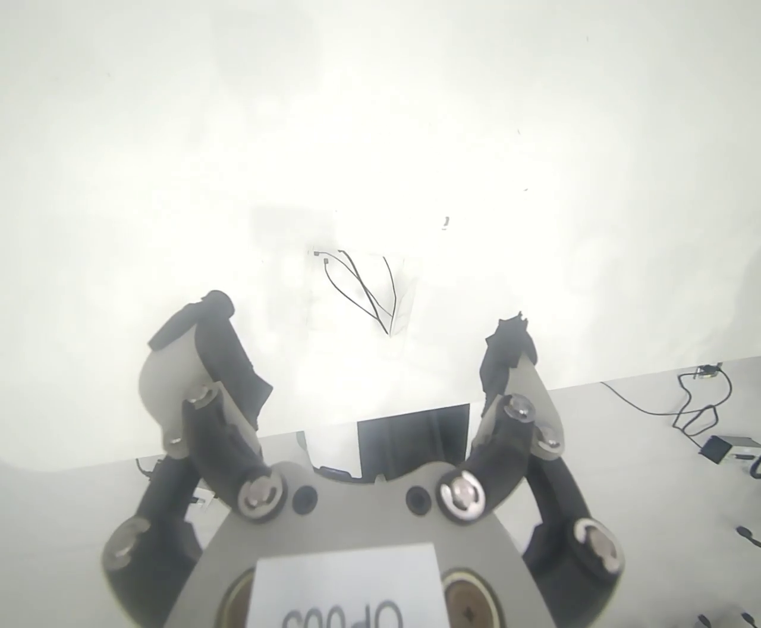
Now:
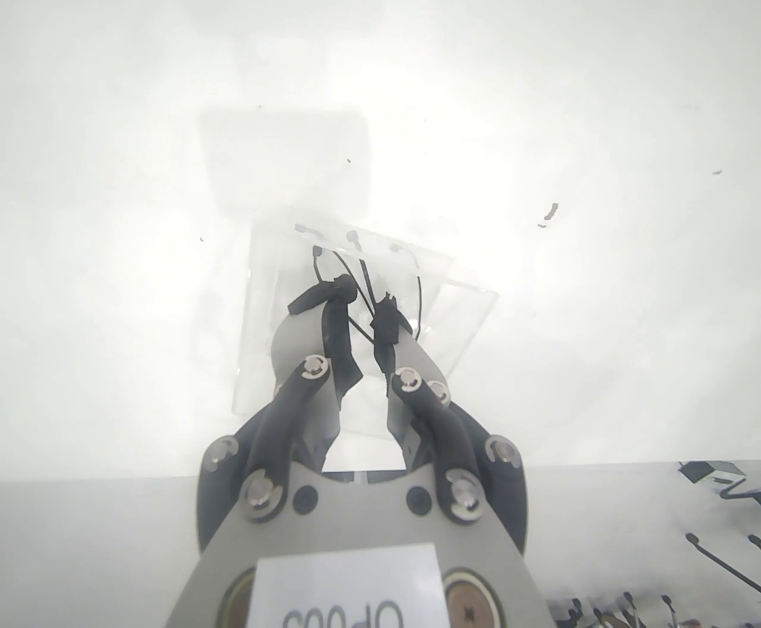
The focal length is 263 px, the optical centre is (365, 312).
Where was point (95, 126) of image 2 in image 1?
[216, 216]
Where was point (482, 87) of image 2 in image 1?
[395, 174]
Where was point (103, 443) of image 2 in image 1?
hidden
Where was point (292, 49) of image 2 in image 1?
[307, 171]
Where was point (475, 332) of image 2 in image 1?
[426, 299]
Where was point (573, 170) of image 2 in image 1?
[451, 203]
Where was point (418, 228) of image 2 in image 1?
[379, 242]
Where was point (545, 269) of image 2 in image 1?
[455, 255]
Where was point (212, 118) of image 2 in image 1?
[271, 204]
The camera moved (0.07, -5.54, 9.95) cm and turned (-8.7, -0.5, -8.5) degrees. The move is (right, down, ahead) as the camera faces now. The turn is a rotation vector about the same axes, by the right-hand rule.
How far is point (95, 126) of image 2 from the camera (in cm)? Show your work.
Match in image 1: (216, 216)
Lens distortion: small
With the camera's turn undone = (216, 216) rotated by (8.7, 0.5, 8.5) degrees = (228, 145)
Disparity in x = 228 - 95 = 133 px
Pixels from centre = 228 - 365 = -137 px
Depth = (focal length · move right - pixels from centre · move ahead) / disparity = (263 · 0.07 - (-137) · 9.95) / 133 = (18.41 - (-1363.15)) / 133 = 1381.56 / 133 = 10.4 cm
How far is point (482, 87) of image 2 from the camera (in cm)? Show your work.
Match in image 1: (395, 174)
Lens distortion: small
With the camera's turn undone = (395, 174) rotated by (8.7, 0.5, 8.5) degrees = (426, 125)
Disparity in x = 426 - 482 = -56 px
Pixels from centre = 426 - 365 = 61 px
Depth = (focal length · move right - pixels from centre · move ahead) / disparity = (263 · 0.07 - 61 · 9.95) / (-56) = (18.41 - 606.95) / (-56) = -588.54 / (-56) = 10.5 cm
